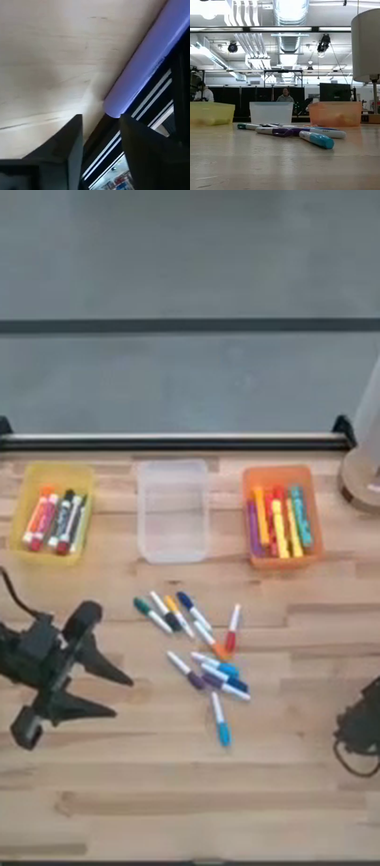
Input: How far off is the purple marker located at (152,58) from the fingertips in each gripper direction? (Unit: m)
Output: 0.030 right, 0.039 up and 0.013 forward
